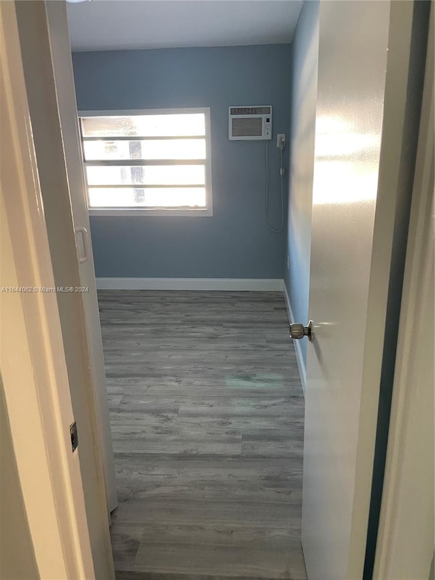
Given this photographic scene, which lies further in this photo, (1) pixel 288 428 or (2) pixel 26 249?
(1) pixel 288 428

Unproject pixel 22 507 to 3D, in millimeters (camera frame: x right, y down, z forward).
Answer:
(-393, 439, 876)

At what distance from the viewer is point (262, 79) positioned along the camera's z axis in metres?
4.19

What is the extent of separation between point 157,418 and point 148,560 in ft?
3.01

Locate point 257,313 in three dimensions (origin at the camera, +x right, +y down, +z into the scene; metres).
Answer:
(0.38, 0.23, 4.14)

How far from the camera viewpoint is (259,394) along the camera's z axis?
2.77 metres

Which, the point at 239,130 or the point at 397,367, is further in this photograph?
the point at 239,130

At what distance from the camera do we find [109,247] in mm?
4879

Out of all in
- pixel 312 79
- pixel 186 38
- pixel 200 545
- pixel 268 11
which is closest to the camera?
pixel 200 545

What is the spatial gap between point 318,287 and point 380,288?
1.68ft

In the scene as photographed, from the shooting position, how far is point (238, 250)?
472cm

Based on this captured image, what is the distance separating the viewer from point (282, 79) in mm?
4164

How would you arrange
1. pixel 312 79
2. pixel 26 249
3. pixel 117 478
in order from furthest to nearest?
pixel 312 79, pixel 117 478, pixel 26 249

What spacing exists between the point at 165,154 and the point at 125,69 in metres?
0.88

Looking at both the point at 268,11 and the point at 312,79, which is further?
the point at 268,11

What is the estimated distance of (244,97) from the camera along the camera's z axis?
4.25 metres

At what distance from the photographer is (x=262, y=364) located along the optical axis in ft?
10.4

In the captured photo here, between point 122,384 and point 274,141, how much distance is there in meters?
2.81

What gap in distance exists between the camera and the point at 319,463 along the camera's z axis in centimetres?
129

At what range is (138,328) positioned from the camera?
153 inches

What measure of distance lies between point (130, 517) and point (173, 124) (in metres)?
3.75

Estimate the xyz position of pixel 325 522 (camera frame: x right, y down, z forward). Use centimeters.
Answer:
(30, 66, 122)

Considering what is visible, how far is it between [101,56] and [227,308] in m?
2.76
